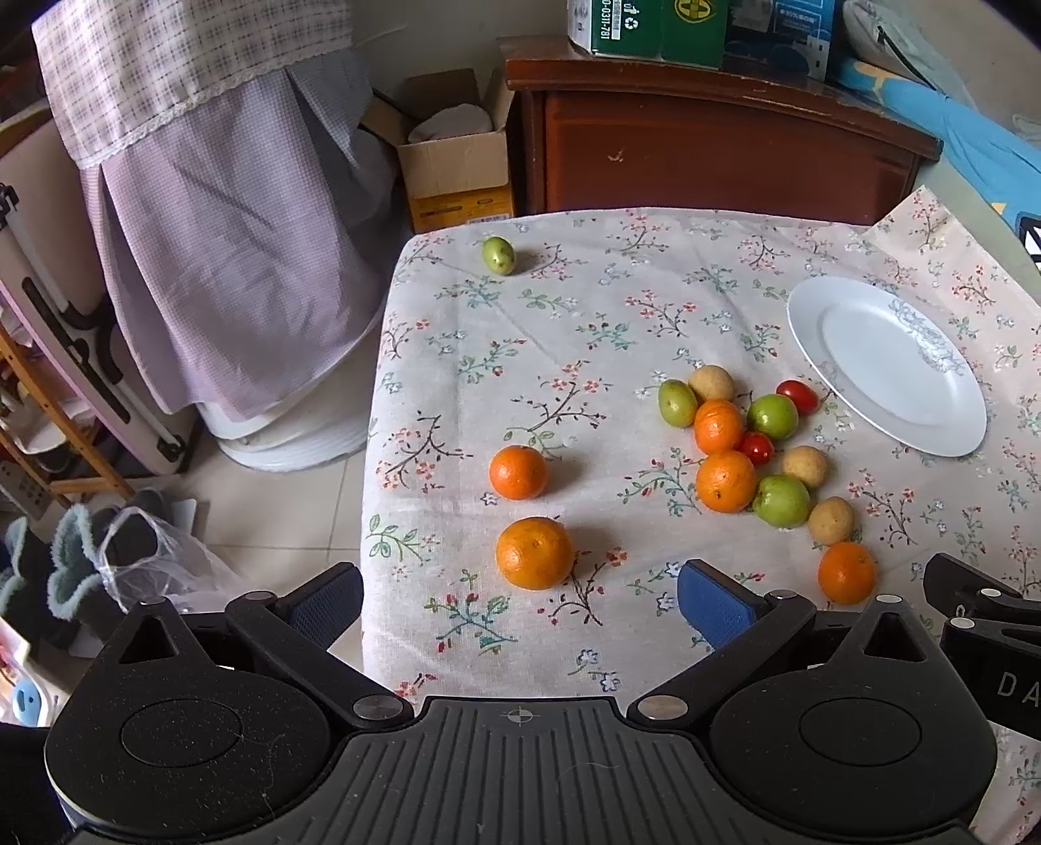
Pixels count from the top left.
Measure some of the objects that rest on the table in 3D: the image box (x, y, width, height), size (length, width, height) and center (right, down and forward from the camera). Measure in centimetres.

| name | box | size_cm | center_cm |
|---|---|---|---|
| orange fruit | [818, 541, 58, 64] | [3.4, 2.6, 2.5] | [16.2, 7.6, 19.6] |
| orange fruit | [495, 517, 80, 73] | [3.2, 2.8, 2.8] | [0.7, 6.1, 21.3] |
| brown round fruit | [808, 497, 48, 50] | [2.2, 2.1, 2.3] | [16.3, 5.4, 21.7] |
| green fruit | [752, 475, 59, 53] | [3.2, 2.1, 2.3] | [13.5, 4.3, 22.7] |
| orange fruit | [696, 450, 61, 63] | [2.8, 2.3, 2.9] | [10.4, 3.3, 23.3] |
| brown round fruit | [781, 445, 49, 45] | [2.8, 2.0, 2.2] | [15.9, 2.6, 24.1] |
| orange fruit | [489, 445, 60, 55] | [2.8, 2.0, 2.4] | [-0.1, 2.9, 24.4] |
| green fruit | [748, 394, 51, 48] | [2.9, 2.3, 2.3] | [14.9, 0.0, 26.3] |
| green fruit | [658, 379, 40, 49] | [2.4, 2.1, 1.9] | [9.2, -1.0, 27.6] |

